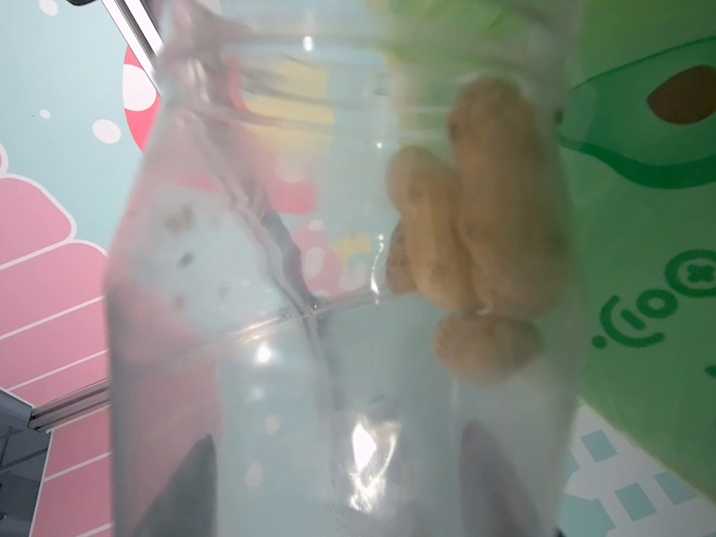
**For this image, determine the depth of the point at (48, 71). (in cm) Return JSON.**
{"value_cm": 34.9}

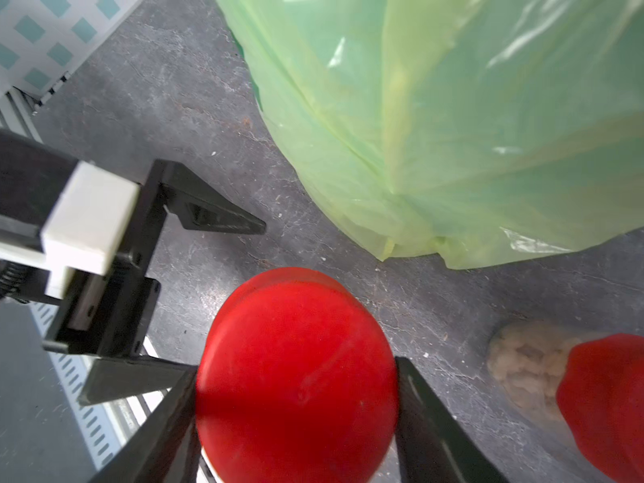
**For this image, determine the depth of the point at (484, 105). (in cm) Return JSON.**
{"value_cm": 6.7}

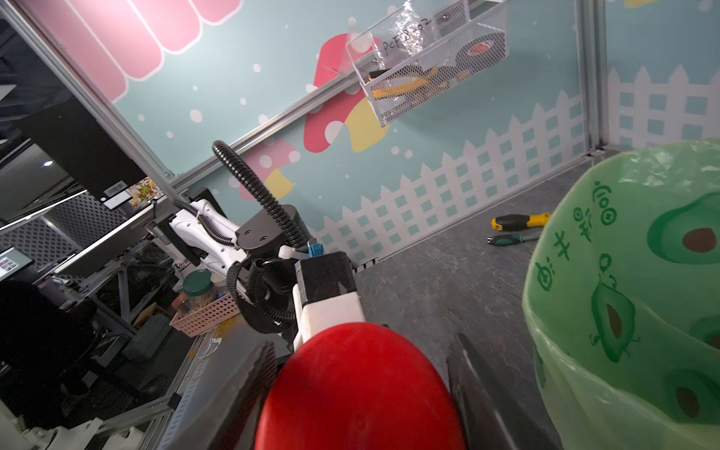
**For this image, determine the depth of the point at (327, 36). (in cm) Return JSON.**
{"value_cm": 53.9}

